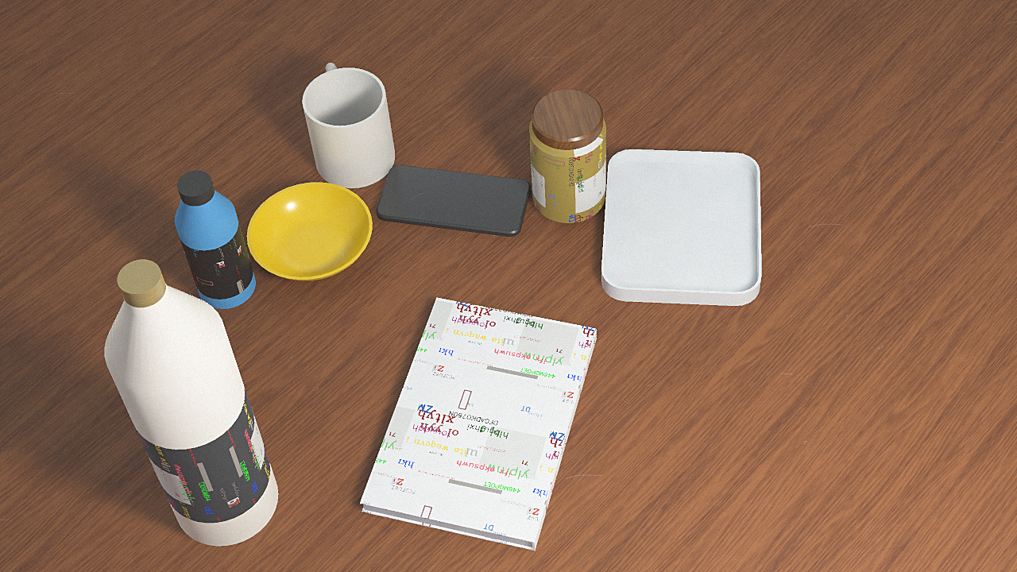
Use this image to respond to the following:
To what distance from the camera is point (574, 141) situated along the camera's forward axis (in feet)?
4.47

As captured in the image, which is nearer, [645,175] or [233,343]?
[233,343]

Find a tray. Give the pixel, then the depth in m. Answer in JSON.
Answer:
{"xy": [682, 228], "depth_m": 1.443}

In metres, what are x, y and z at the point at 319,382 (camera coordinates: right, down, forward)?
(-0.169, 0.086, 1.359)

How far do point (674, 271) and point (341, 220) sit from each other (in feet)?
1.06

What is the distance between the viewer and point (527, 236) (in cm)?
145.0

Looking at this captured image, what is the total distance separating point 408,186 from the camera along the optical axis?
1.48 meters

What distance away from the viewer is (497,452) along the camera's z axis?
1290 mm

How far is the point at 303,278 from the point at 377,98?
0.21 metres

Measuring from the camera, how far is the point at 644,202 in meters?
1.47

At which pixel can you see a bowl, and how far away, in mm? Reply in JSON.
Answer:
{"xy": [309, 231], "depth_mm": 1461}

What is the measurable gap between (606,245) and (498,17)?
337 mm

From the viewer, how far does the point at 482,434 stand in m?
1.30

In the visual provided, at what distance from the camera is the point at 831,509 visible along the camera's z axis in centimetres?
125.9

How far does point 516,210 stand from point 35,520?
51.9 cm

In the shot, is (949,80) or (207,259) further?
(949,80)

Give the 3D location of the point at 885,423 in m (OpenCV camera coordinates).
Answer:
(0.324, 0.118, 1.307)

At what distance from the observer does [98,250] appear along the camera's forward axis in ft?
4.80

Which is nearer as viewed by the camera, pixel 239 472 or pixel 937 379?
pixel 239 472
